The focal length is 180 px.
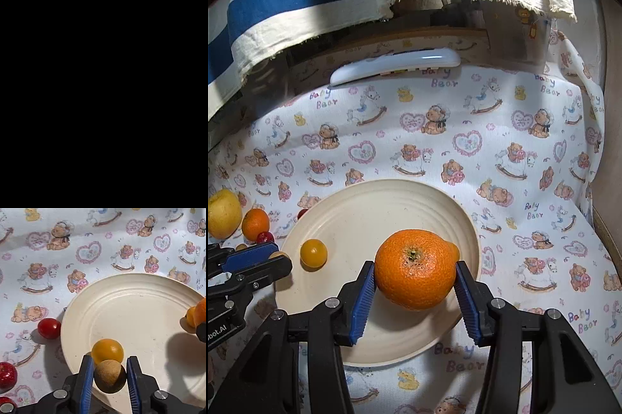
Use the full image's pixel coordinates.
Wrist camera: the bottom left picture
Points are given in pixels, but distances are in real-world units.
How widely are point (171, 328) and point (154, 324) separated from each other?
0.022 meters

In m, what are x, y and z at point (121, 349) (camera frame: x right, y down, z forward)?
(0.017, 0.035, 0.158)

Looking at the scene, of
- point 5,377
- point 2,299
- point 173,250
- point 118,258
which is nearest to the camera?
point 5,377

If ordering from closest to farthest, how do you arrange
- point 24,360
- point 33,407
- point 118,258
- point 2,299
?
point 33,407, point 24,360, point 2,299, point 118,258

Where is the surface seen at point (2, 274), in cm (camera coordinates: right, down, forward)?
(-12.1, -4.5, 18.6)

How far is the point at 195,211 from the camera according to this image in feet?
0.833

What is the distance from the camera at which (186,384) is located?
0.505ft

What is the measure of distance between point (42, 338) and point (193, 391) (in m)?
0.173

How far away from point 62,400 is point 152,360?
125 mm

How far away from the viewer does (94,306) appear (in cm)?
21.1

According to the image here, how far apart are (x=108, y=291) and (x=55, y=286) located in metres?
0.071

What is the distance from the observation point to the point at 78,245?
21.2cm

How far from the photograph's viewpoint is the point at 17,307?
21.3 centimetres

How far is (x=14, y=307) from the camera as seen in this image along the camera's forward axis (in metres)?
0.212

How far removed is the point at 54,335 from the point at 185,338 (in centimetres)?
15.2

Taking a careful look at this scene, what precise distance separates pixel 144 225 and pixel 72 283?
13.6 centimetres

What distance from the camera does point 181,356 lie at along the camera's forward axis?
0.580 feet

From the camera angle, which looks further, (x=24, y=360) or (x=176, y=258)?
(x=176, y=258)

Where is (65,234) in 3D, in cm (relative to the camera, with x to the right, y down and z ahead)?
(-4.5, -9.0, 19.3)

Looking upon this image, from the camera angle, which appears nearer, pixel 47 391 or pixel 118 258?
pixel 47 391

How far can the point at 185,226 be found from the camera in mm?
267

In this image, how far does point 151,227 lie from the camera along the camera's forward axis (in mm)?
244

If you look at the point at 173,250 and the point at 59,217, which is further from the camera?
the point at 173,250
